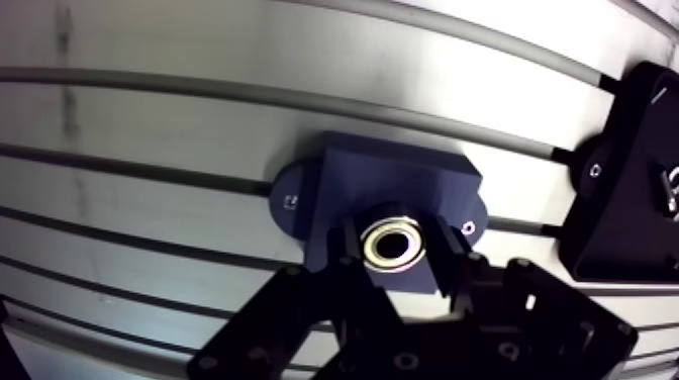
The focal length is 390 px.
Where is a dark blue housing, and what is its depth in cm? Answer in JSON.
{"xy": [404, 186], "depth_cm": 17.6}
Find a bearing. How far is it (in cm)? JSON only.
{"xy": [394, 245], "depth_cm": 18.2}
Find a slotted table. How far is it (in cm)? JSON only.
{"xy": [153, 132], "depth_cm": 18.5}
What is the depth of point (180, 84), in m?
0.180
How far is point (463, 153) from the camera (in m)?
0.193
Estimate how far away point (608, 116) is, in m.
0.182
